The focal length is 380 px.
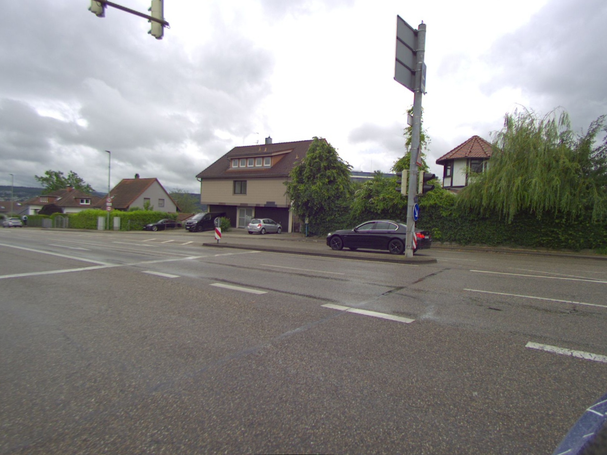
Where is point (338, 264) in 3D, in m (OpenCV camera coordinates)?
(1.07, 1.07, 11.41)

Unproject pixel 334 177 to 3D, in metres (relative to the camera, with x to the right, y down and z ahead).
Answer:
(2.44, -3.77, 29.50)

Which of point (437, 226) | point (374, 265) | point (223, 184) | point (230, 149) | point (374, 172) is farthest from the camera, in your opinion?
point (230, 149)

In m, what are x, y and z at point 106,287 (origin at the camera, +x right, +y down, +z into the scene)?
(-4.14, 1.21, 7.86)

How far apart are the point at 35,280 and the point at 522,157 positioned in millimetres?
22291

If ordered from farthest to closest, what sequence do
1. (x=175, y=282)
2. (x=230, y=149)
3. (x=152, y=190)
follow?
(x=152, y=190) > (x=230, y=149) > (x=175, y=282)

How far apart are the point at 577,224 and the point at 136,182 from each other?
52.2m

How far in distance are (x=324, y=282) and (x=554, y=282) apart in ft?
17.6

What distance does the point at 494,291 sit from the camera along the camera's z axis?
7610mm

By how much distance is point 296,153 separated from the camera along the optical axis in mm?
40421

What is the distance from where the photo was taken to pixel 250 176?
40.4 m

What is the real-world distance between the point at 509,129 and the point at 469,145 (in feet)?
29.2

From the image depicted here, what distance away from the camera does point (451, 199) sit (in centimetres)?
2399

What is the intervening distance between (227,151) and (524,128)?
36.1 m

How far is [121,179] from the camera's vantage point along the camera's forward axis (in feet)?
190

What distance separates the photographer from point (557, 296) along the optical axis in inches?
279

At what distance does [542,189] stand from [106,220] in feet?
141

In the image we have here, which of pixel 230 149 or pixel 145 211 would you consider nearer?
pixel 145 211

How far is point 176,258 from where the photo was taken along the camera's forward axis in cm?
1326

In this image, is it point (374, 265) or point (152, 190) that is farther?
point (152, 190)

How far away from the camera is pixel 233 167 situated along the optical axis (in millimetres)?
43358

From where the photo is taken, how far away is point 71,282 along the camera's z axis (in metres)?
8.31

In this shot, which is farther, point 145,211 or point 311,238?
point 145,211
